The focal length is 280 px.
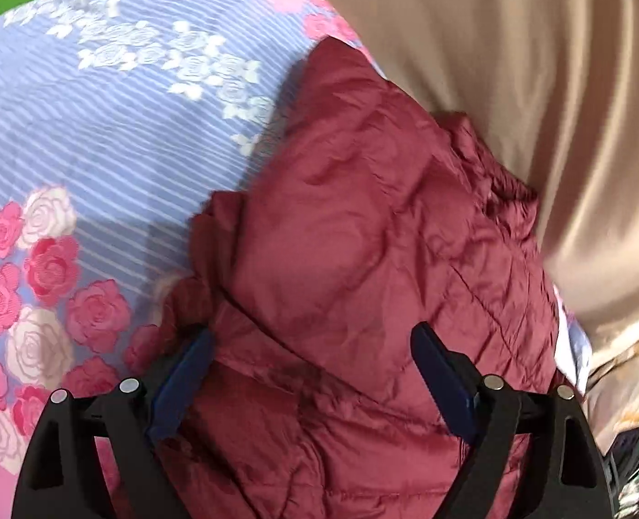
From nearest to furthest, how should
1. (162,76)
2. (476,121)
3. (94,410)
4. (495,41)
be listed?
(94,410)
(162,76)
(495,41)
(476,121)

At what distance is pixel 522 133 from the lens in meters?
0.26

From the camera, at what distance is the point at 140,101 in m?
0.13

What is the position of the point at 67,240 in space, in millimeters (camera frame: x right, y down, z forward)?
(-120, -8, 95)

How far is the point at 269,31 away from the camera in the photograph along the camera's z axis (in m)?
0.18

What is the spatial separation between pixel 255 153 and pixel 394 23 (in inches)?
8.80

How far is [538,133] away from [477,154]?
99 millimetres

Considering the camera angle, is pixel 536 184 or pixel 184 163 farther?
pixel 536 184

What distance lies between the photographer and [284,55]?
0.621 feet

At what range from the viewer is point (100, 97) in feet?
0.36

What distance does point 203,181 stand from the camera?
144mm

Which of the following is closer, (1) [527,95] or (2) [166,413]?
(2) [166,413]

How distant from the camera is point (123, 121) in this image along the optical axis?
4.77 inches

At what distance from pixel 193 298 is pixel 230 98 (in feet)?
0.44

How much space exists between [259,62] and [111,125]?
122 millimetres

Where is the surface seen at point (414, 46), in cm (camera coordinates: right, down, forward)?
(10.6, -23.0, 23.1)

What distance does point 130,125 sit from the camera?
0.404 feet

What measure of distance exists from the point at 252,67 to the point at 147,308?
0.18m

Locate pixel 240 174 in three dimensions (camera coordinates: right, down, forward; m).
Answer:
(-0.047, -0.050, 0.159)

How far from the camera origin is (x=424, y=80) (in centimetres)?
26.2

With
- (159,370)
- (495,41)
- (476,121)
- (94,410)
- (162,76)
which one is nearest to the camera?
(94,410)

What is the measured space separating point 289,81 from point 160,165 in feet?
0.42

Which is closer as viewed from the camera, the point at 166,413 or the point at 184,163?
the point at 166,413
